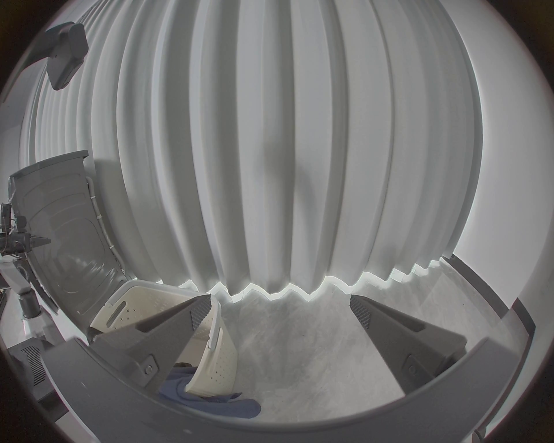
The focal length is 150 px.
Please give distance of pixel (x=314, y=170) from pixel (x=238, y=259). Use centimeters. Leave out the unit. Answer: 51.2
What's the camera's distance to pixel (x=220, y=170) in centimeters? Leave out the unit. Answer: 50.9
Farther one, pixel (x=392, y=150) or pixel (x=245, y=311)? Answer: pixel (x=245, y=311)
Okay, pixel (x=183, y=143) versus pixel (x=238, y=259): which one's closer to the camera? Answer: pixel (x=183, y=143)
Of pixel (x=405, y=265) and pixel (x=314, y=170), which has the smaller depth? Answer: pixel (x=314, y=170)
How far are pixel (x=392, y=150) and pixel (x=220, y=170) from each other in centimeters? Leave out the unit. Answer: 69.9
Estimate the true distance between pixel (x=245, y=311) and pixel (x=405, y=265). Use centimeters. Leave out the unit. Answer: 95.2
